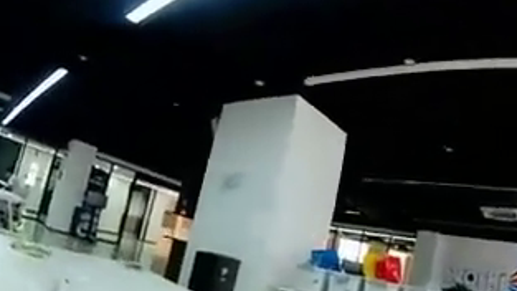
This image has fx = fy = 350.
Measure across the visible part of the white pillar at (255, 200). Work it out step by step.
Physical span ≈ 142.6 cm
Edge pixels: (201, 187), (331, 220)
Span in the image = √((331 − 201)² + (220 − 187)²) = 134 px
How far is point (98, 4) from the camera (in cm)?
280.2
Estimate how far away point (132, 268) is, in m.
1.86
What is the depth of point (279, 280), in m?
3.07
